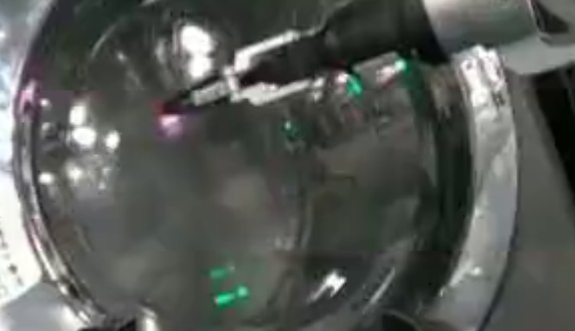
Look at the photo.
Distance of point 435,79 from the lens (metres)? A rough figure will do. About 0.41 m
Could you check which is nearer to the camera, point 113,79 or point 465,139? Point 113,79
Find the depth of point 171,99. Report lengths in metres. A rough figure will do. About 0.35 m
Does point 285,143 fall at a range of less than 0.2 m from the camera? Write 1 for yes and 0 for no. 0
Depth to point 487,67, please. Report lengths in metres. A rough figure will do. About 0.43 m
How far from the camera would you say point 357,43 is (metres)? A rough figure will do. About 0.33 m
